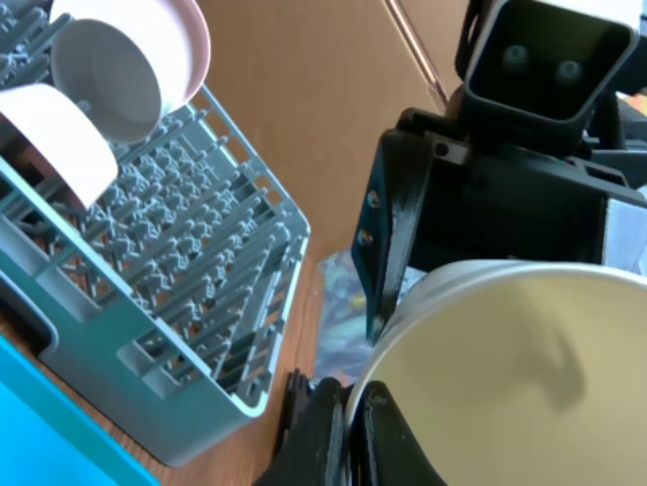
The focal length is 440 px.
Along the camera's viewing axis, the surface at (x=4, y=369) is 341 mm out.
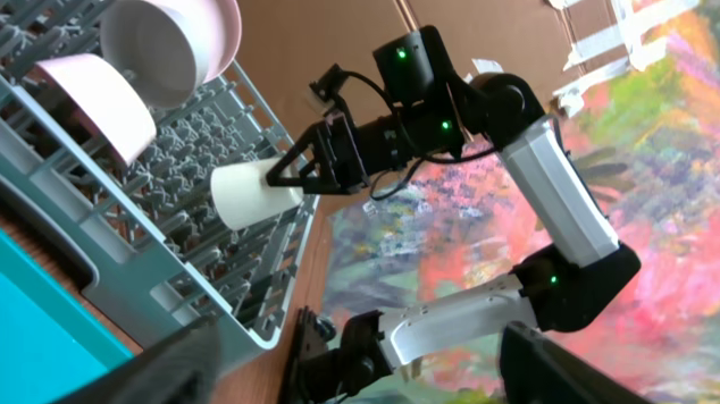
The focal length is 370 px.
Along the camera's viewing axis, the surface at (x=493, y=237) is 1074 mm out.
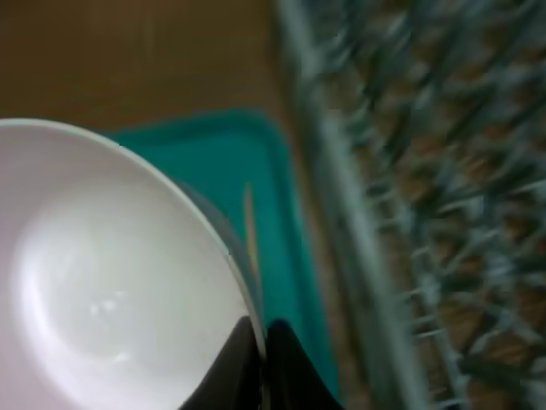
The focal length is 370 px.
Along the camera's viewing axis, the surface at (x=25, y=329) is 137 mm out.
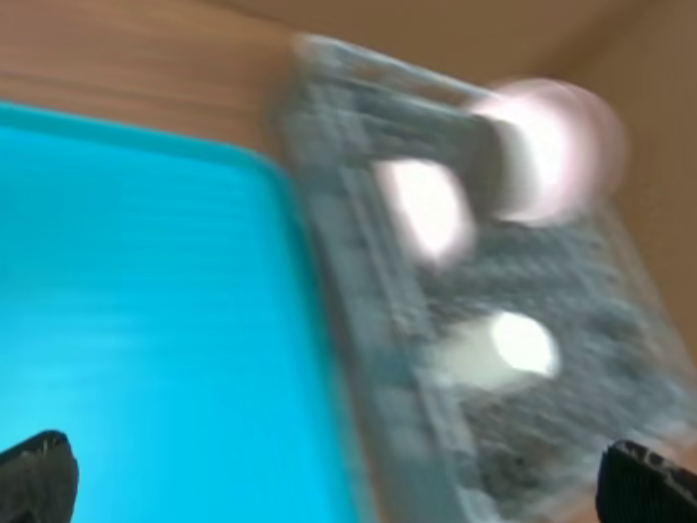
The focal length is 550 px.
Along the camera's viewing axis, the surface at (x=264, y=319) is 495 mm out.
